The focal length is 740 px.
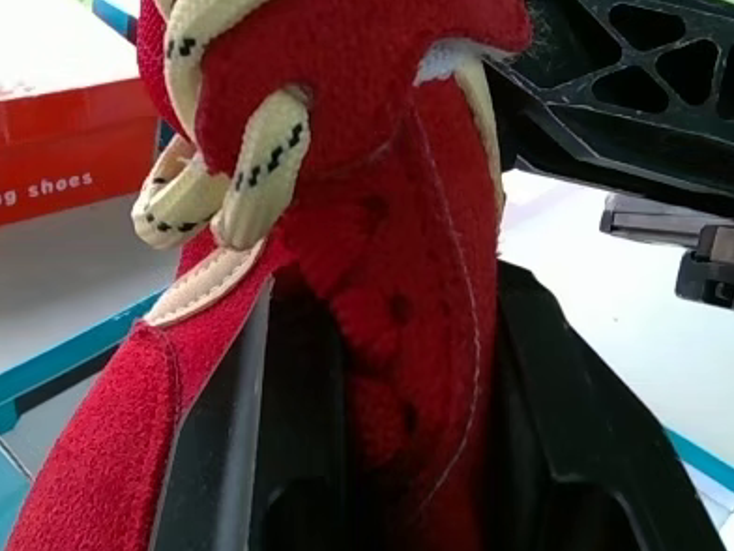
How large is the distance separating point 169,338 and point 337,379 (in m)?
0.04

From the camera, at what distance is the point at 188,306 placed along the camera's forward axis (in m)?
0.10

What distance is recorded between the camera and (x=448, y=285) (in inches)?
2.71

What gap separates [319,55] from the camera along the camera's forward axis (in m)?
0.07

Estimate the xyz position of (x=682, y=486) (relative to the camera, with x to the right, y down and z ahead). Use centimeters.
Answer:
(2.6, 1.7, 6.3)

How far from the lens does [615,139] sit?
0.10 m

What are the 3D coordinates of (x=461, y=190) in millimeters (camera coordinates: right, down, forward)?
(9, -8, 72)

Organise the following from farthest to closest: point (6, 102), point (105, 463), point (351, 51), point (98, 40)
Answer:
point (98, 40) > point (6, 102) > point (105, 463) > point (351, 51)

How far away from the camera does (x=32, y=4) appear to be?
48.2cm

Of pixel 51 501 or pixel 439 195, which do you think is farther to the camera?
pixel 51 501

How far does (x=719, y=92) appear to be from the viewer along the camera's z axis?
4.23 inches

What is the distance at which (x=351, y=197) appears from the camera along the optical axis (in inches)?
2.82

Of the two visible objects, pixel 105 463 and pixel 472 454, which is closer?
pixel 472 454

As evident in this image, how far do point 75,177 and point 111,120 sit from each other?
4.1 centimetres

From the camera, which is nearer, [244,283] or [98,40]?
[244,283]

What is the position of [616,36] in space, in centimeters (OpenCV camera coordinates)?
(3.4, -3.3, 10.1)

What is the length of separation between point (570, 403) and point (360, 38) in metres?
0.04

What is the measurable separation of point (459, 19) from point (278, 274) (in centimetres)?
3.3

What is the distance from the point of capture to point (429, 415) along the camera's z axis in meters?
0.07

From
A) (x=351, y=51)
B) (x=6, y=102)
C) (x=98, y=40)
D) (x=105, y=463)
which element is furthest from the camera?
(x=98, y=40)

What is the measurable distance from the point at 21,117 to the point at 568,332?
1.269 ft

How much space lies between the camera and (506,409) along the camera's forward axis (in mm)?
67
